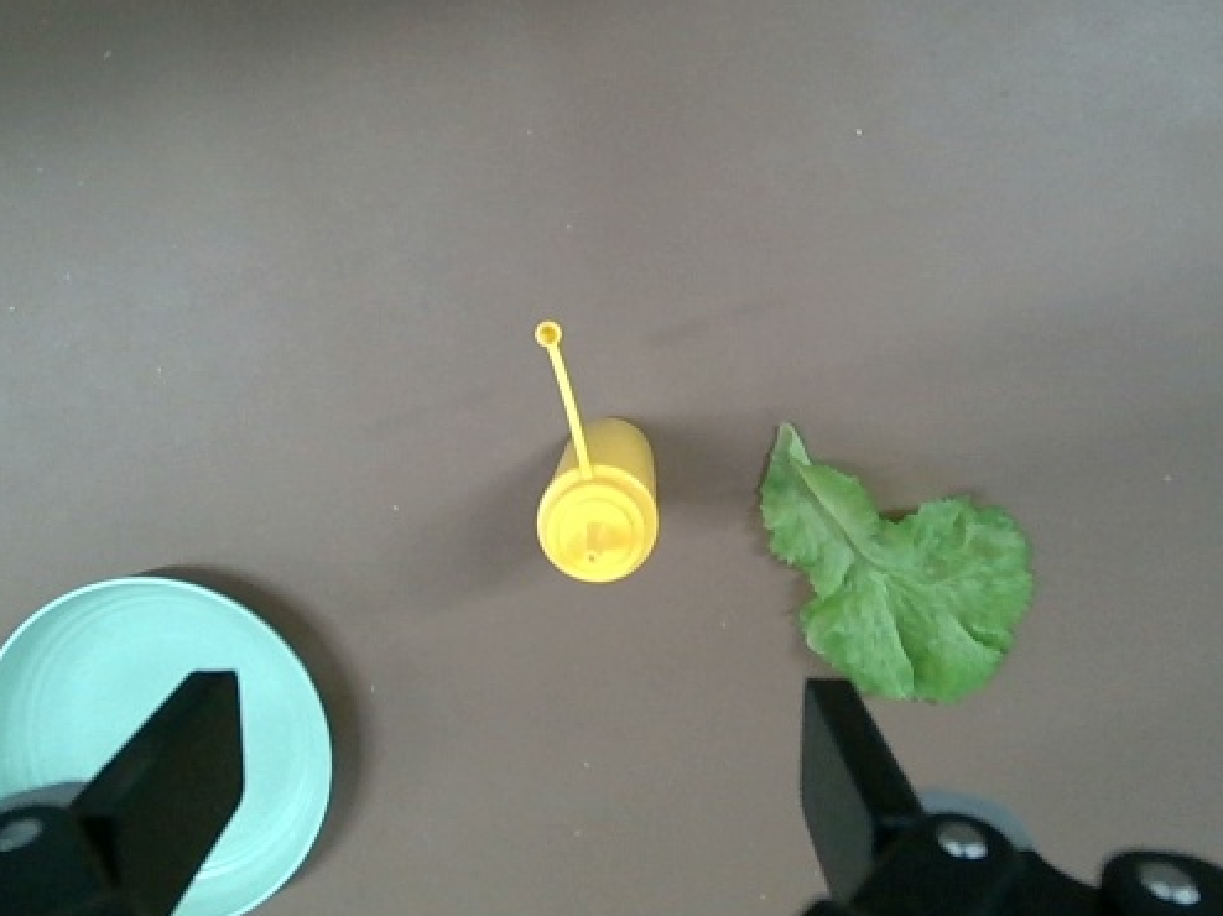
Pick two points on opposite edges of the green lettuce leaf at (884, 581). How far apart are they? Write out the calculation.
Real size: about 13.8 cm
Edge pixels: (771, 536), (1012, 633)
Size in the image = sqrt((1012 - 771)^2 + (633 - 536)^2) = 260 px
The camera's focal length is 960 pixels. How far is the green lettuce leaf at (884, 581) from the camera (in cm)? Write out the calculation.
Distance = focal length * real size / size in the image = 960 * 13.8 / 260 = 51.0 cm
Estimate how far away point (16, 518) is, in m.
0.53
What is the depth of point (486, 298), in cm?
51.3
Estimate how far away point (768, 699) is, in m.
0.52
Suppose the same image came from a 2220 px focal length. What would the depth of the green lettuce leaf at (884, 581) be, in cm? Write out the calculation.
Distance = focal length * real size / size in the image = 2220 * 13.8 / 260 = 117.8 cm
